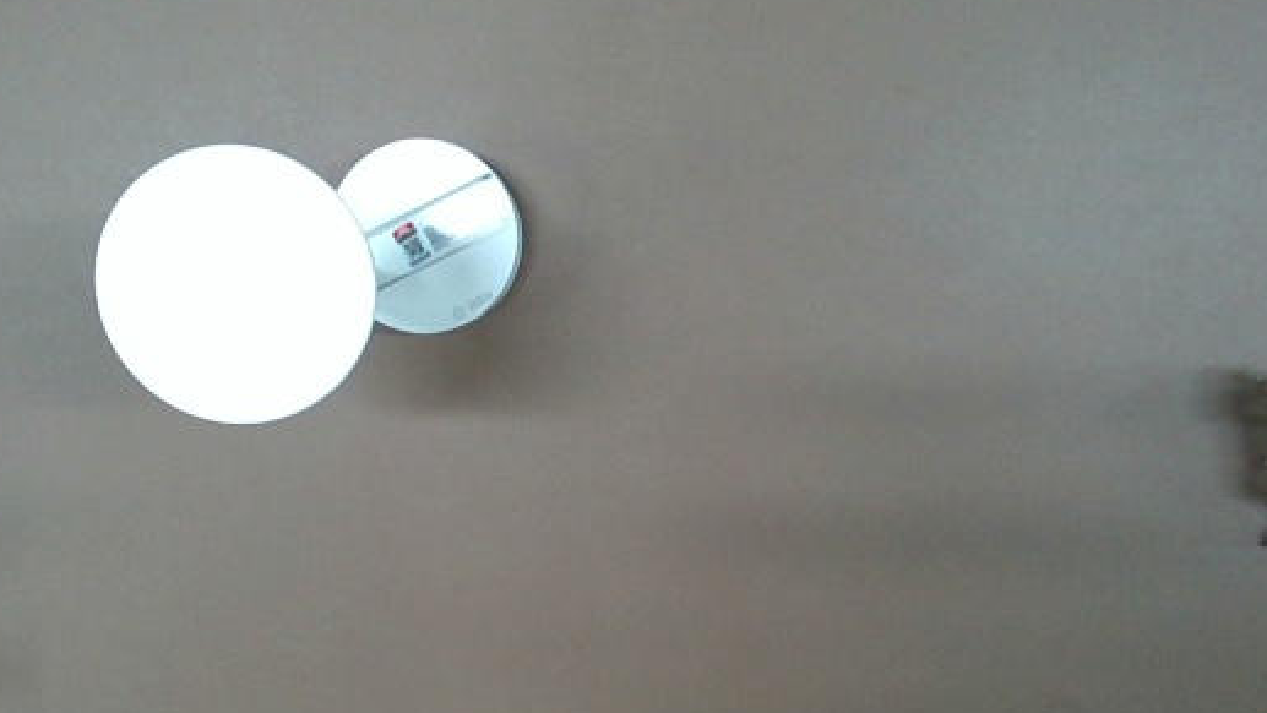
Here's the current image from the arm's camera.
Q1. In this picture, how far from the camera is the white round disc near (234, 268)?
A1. approx. 40.4 cm

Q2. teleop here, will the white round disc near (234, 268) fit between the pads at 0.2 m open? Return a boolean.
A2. true

